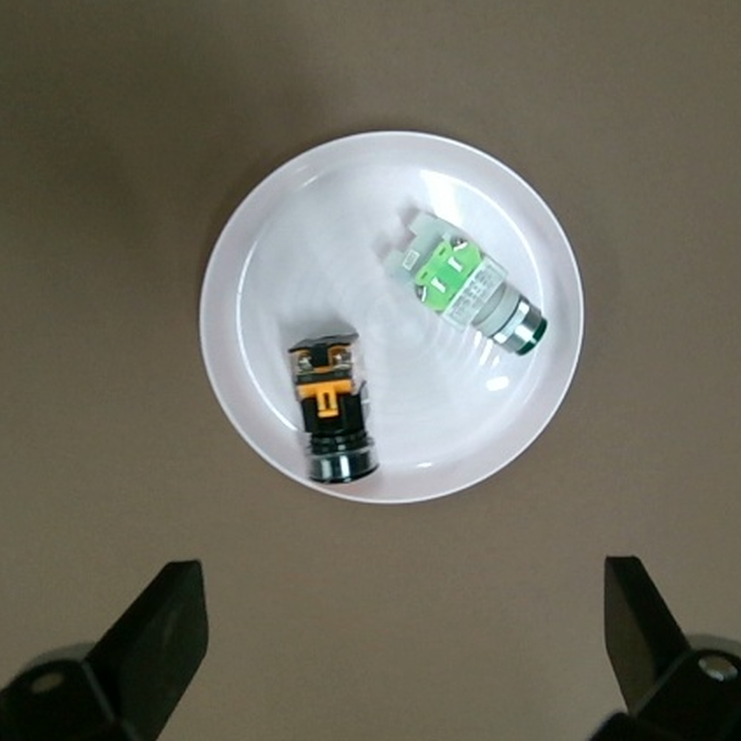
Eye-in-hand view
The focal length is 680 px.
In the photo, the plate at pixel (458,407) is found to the right of the gripper.
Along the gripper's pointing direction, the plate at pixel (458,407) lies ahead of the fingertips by 19.1 cm.
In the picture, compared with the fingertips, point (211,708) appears lower.
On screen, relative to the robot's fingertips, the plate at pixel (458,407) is higher.
